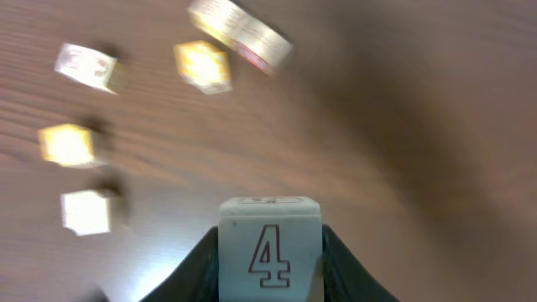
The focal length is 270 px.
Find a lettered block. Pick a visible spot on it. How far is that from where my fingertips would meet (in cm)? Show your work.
Where the fingertips would meet: at (265, 249), depth ≈ 9.5 cm
Lettered block: at (269, 226), depth ≈ 8.1 cm
Ahead = object depth - fingertip depth = 8.1 - 9.5 = -1.4 cm
Right of the fingertips ≈ 0.1 cm
Down from the fingertips ≈ -1.2 cm
Distance = √(ahead² + right² + down²) = √((-1.4)² + 0.1² + (-1.2)²) = 1.8 cm
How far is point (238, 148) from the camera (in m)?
0.28
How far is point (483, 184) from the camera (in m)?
0.29
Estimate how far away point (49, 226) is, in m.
0.27
